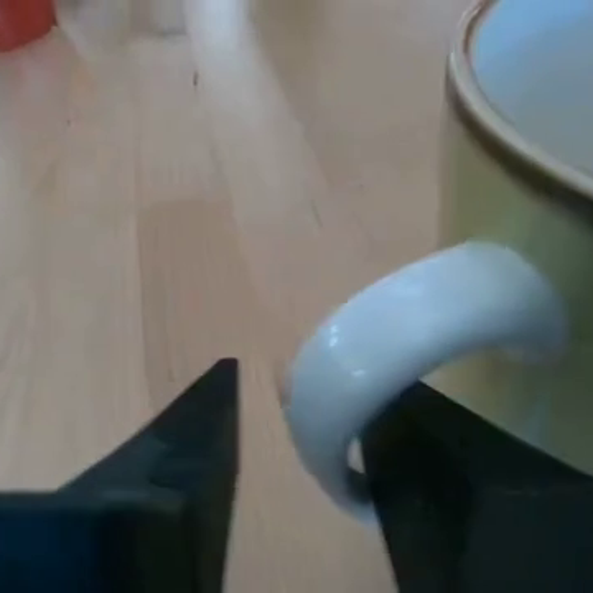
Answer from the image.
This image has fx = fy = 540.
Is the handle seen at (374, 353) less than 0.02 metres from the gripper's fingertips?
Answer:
no
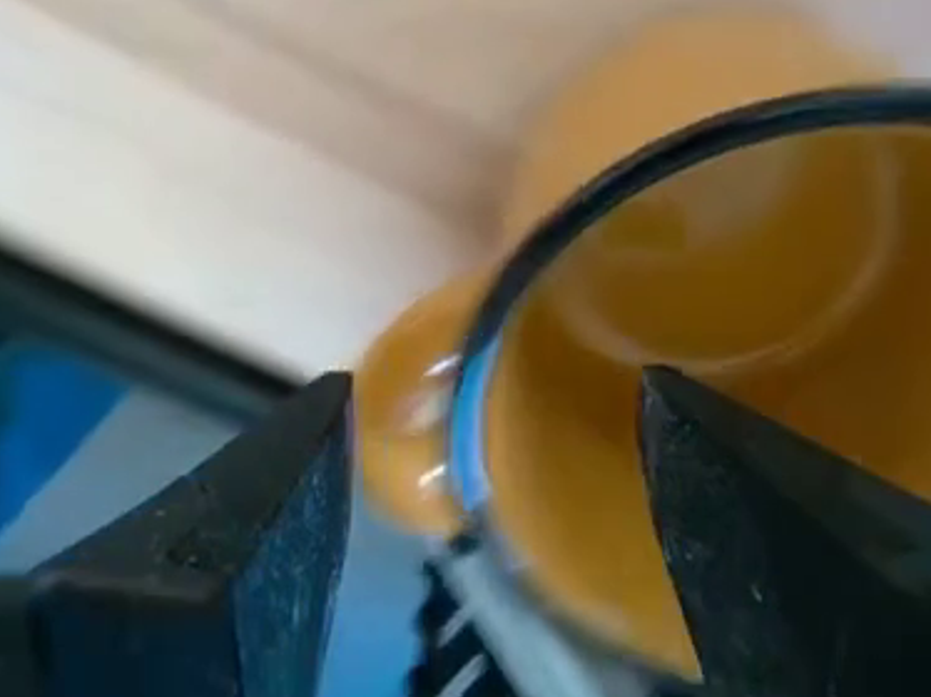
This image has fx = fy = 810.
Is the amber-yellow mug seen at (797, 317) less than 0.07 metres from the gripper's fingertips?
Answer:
no
